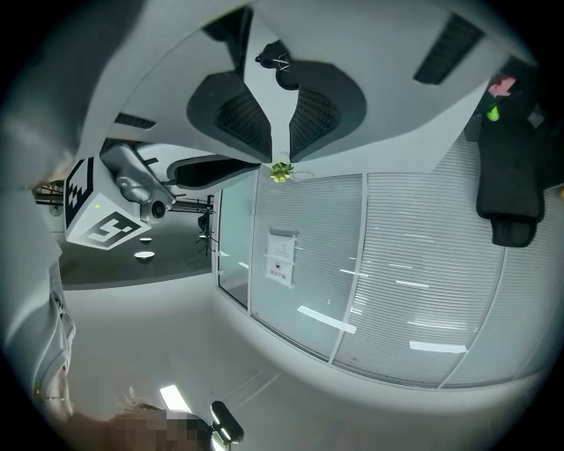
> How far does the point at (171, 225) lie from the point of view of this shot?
2.46 metres
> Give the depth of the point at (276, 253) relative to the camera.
1.23 metres
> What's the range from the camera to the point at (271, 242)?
1.26 metres
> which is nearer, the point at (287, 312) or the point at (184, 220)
The point at (287, 312)
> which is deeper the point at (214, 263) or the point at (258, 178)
The point at (214, 263)
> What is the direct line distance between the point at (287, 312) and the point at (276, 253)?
0.59 metres
